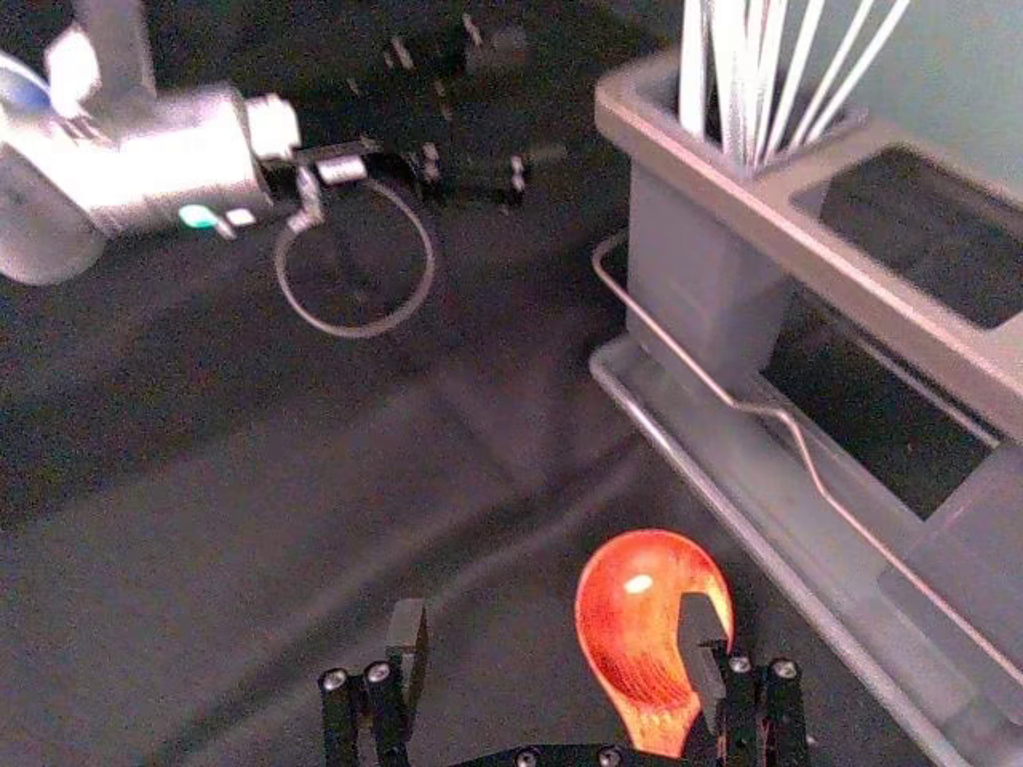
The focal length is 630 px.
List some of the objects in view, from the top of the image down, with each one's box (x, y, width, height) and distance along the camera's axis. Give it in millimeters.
- white stick: [679, 0, 29, 139]; 212 mm
- white stick: [710, 0, 36, 166]; 203 mm
- white stick: [743, 0, 23, 161]; 184 mm
- orange spoon: [575, 531, 159, 226]; 263 mm

